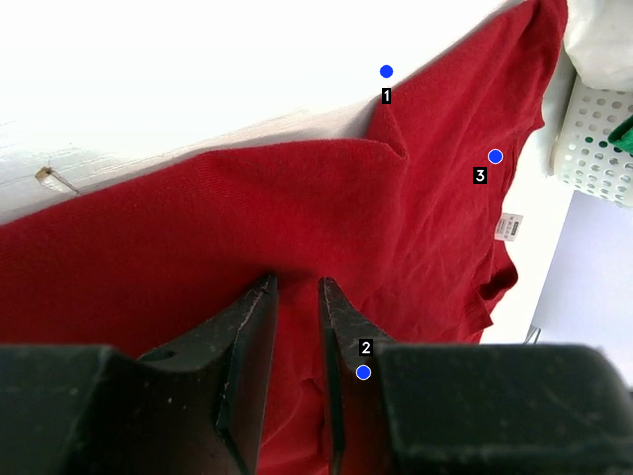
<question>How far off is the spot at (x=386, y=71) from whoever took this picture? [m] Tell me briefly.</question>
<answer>Depth: 0.157 m.</answer>
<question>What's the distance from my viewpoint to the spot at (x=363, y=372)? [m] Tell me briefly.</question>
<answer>0.042 m from the camera.</answer>
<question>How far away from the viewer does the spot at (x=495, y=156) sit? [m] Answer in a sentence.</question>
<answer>The depth is 0.275 m.</answer>
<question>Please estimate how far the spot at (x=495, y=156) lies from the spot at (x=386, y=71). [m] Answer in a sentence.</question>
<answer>That's roughly 0.156 m.</answer>
